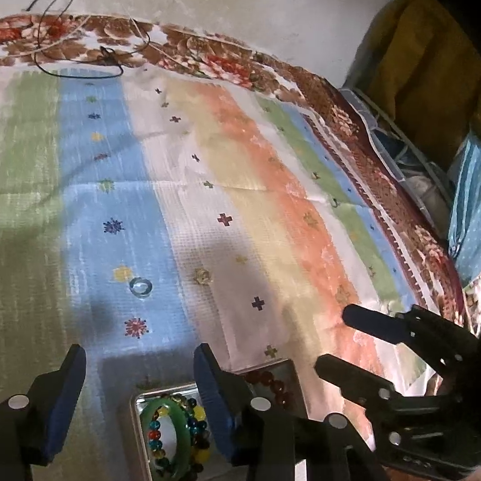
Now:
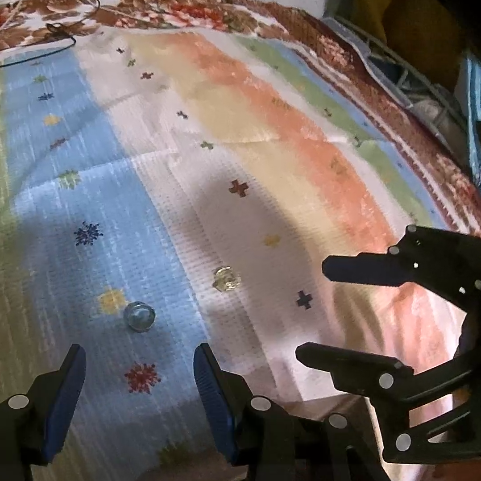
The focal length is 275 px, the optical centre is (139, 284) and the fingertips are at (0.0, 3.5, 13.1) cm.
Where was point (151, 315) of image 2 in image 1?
[149, 288]
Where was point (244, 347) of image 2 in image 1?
[210, 324]
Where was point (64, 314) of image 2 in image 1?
[88, 276]
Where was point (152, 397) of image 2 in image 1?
[140, 341]
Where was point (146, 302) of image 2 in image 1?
[146, 279]
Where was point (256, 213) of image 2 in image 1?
[234, 239]
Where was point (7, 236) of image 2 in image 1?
[53, 213]
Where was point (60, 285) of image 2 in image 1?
[88, 256]
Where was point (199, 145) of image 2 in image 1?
[202, 183]
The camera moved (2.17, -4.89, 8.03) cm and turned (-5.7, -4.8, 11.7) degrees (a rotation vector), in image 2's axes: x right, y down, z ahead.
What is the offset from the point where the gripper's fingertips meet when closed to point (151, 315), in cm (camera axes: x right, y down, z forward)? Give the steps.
Match in image 1: (149, 288)
Lens distortion: small
Corrected for the turn = (149, 288) rotated by (5.7, 4.8, -11.7) degrees = (170, 256)
Shift in y = 256 - 315 = -59 px
Pixels from centre = 256 - 284 = -28 px
Depth = (focal length * move down - pixels from centre * move ahead) / shift = (275 * (-4.89) - (-28) * 8.03) / (-59) = (-1344.75 - (-224.84)) / (-59) = -1119.91 / (-59) = 19.0 cm
Right of the camera = (x - centre x) * depth / focal length = (151 - 139) * 19.0 / 275 = 0.8 cm
Down from the camera = (y - centre y) * depth / focal length = (315 - 284) * 19.0 / 275 = 2.1 cm
From the fingertips = (right, down, depth) - fingertips = (0.8, 2.1, 19.0) - (0.0, 3.5, 13.1) = (0.8, -1.4, 5.9) cm
Between the fingers? no
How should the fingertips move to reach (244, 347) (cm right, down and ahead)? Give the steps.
Match in image 1: (210, 324)
Lens distortion: small
Corrected for the turn = (210, 324) rotated by (5.7, 4.8, -11.7) degrees = (238, 279)
Shift in y = 279 - 347 = -68 px
Pixels from centre = 279 - 284 = -5 px
Depth = (focal length * move down - pixels from centre * move ahead) / shift = (275 * (-4.89) - (-5) * 8.03) / (-68) = (-1344.75 - (-40.15)) / (-68) = -1304.6 / (-68) = 19.2 cm
Right of the camera: about 7.9 cm
Down from the camera: about 4.7 cm
From the fingertips = (right, down, depth) - fingertips = (7.9, 4.7, 19.2) - (0.0, 3.5, 13.1) = (7.9, 1.2, 6.1) cm
Between the fingers? no
